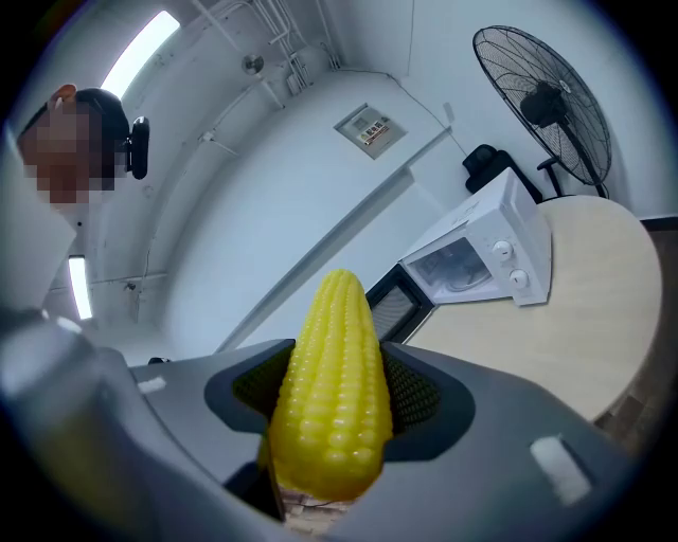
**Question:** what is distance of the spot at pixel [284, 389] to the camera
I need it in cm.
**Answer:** 6.7 cm

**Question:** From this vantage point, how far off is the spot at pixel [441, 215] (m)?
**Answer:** 1.294 m

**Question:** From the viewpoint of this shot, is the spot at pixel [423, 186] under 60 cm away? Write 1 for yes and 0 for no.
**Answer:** 0

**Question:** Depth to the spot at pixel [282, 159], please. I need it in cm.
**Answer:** 139.2 cm

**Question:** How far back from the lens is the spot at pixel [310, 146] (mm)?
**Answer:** 1330 mm

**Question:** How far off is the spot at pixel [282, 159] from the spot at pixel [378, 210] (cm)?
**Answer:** 109.1 cm

